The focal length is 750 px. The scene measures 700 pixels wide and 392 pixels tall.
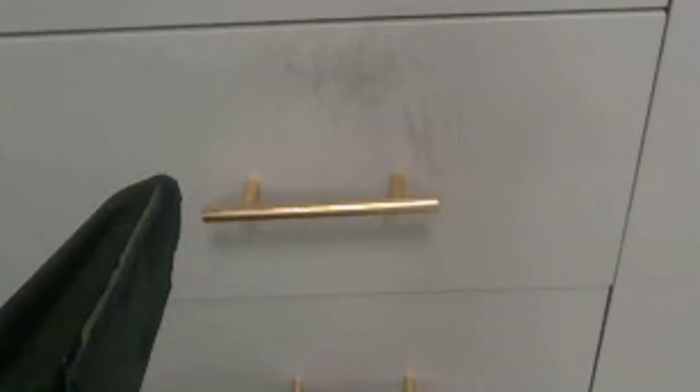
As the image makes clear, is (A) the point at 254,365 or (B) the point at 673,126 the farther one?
(A) the point at 254,365

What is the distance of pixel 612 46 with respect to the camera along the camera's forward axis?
1.474ft

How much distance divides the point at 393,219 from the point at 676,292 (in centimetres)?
26.4

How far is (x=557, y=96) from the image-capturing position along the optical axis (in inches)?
18.73

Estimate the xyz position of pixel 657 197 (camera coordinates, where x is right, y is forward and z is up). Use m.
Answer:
(0.230, 0.538, -0.001)

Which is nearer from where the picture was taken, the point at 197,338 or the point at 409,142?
the point at 409,142

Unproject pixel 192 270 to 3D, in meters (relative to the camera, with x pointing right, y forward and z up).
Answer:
(-0.123, 0.596, -0.059)

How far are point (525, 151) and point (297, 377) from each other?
1.083 feet

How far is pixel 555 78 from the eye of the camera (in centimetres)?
46.6

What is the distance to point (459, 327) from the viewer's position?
649mm

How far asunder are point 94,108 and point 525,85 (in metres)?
0.28

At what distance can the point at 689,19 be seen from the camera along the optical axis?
1.431 ft

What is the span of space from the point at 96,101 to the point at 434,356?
36.8 centimetres

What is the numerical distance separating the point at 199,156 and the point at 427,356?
0.29 m

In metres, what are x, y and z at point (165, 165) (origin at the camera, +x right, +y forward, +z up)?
(-0.124, 0.517, 0.021)

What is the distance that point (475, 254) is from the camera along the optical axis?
582 millimetres

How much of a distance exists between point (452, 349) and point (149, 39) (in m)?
0.38

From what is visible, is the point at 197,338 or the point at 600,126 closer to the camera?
the point at 600,126

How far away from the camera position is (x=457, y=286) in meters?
0.61

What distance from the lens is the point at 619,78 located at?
18.32 inches

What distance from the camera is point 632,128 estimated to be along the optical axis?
493 millimetres
